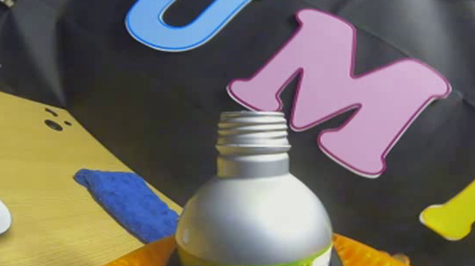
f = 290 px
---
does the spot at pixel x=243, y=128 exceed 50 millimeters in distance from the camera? yes
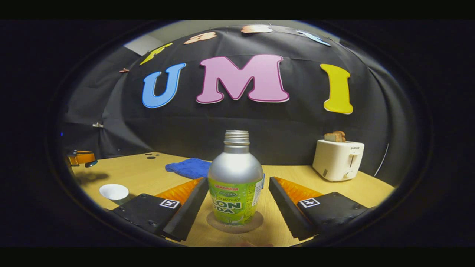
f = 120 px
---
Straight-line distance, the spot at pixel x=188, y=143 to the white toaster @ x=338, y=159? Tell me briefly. roughly 601 millimeters
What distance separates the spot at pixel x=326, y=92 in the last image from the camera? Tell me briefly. Maybe 357 millimeters.
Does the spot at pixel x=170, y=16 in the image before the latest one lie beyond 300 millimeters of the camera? yes
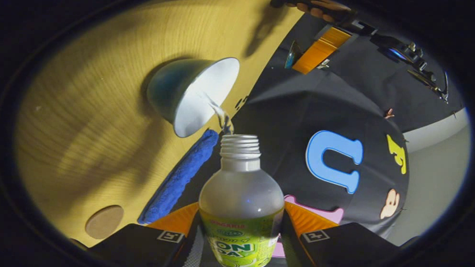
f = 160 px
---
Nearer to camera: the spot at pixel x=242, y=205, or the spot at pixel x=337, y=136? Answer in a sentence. It looks like the spot at pixel x=242, y=205 is nearer.
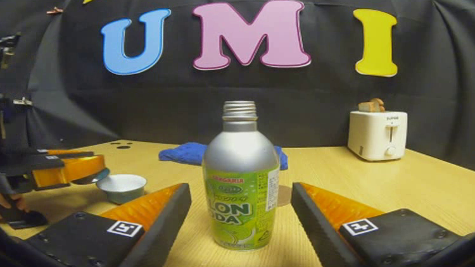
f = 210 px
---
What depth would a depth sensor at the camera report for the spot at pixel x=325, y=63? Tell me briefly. Estimated at 545 millimeters.
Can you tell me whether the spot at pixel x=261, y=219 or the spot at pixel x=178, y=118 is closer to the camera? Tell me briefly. Going with the spot at pixel x=261, y=219.
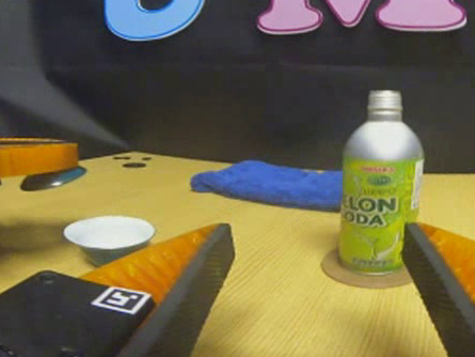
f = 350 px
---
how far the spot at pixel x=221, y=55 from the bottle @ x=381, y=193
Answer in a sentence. I get 494 millimeters.
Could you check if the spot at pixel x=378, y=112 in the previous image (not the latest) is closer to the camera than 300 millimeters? no
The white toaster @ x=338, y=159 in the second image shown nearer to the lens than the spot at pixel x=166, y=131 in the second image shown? yes
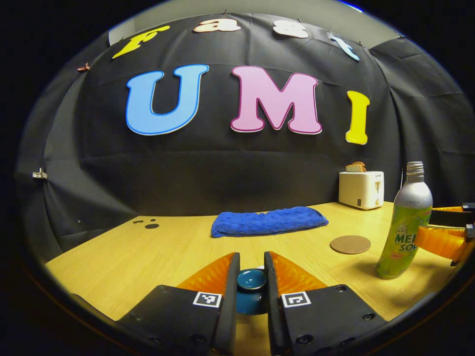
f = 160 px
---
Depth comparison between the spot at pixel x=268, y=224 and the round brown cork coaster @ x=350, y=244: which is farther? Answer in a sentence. It's the spot at pixel x=268, y=224.
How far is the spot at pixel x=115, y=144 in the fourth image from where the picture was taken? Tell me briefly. About 706 millimeters.
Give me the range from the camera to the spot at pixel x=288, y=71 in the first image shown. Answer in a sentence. That's 510 millimeters.
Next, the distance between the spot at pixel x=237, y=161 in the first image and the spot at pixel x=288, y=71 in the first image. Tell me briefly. About 445 millimeters, straight-line.
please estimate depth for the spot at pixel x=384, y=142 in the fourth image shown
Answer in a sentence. I'd estimate 412 millimeters.
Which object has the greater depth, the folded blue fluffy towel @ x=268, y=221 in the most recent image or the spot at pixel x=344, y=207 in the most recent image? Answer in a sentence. The farther one is the spot at pixel x=344, y=207 in the most recent image.
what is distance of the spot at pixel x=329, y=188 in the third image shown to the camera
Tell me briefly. 466 millimeters from the camera.
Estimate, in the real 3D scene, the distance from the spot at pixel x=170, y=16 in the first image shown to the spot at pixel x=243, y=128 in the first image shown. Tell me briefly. Around 571 millimeters.
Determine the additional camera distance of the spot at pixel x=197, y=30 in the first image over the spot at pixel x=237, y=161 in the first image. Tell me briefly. 450 millimeters behind.
